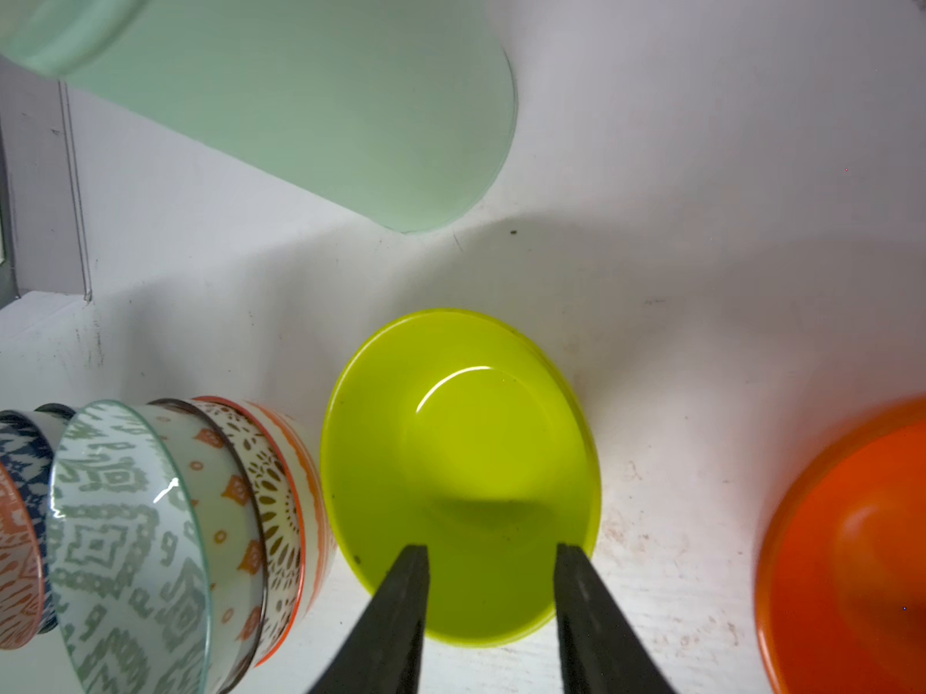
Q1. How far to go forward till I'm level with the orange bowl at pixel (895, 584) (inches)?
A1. 0.7 in.

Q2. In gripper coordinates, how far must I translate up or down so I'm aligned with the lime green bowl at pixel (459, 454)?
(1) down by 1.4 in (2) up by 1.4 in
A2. 1

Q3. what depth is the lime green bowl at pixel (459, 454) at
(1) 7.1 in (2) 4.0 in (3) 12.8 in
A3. 1

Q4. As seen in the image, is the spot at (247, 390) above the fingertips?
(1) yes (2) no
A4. 1

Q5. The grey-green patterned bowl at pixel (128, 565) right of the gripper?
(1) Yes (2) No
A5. 2

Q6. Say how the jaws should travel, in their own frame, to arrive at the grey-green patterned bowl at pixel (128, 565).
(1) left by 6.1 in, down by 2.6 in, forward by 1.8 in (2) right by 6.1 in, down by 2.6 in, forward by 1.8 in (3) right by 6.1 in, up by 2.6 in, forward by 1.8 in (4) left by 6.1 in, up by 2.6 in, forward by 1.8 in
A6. 1

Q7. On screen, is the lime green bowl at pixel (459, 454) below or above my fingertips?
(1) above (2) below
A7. 1

